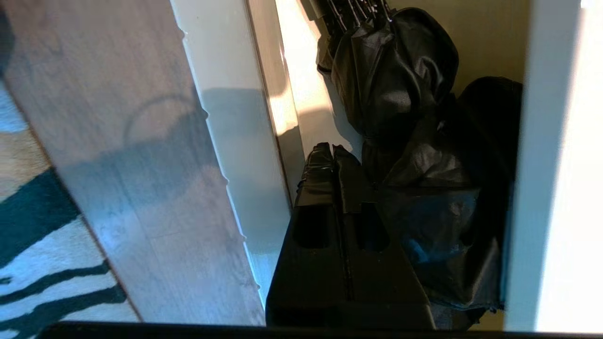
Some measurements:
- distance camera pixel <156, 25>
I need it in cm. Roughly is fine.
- Roughly 44 cm.
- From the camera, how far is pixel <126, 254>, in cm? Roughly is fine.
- Roughly 56 cm.
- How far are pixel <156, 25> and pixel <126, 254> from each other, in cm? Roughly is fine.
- Roughly 41 cm.
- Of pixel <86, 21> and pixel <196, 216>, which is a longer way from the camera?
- Pixel <196, 216>.
